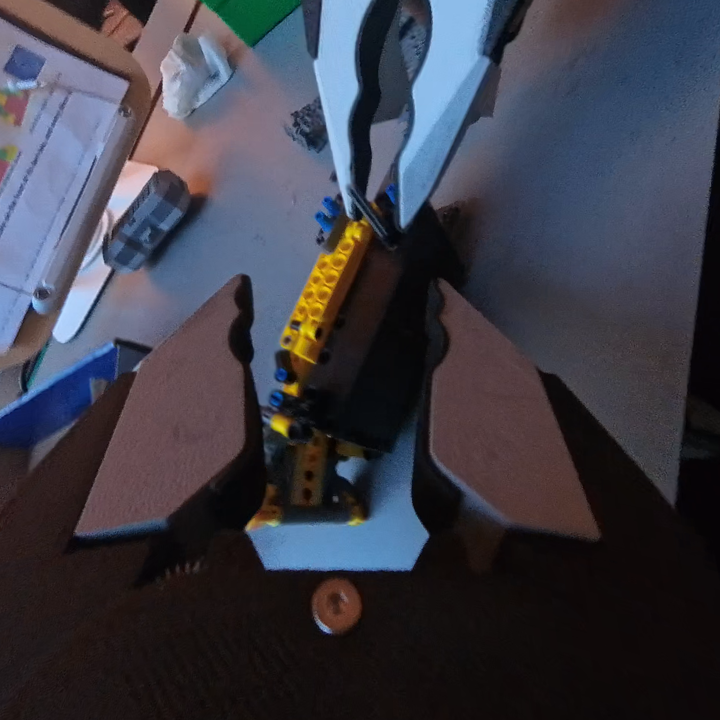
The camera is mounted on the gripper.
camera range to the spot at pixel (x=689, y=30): 7.8 in.
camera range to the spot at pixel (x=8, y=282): 13.1 in.
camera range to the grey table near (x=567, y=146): 8.5 in.
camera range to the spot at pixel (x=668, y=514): 2.7 in.
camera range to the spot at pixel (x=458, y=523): 2.9 in.
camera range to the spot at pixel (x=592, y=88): 8.5 in.
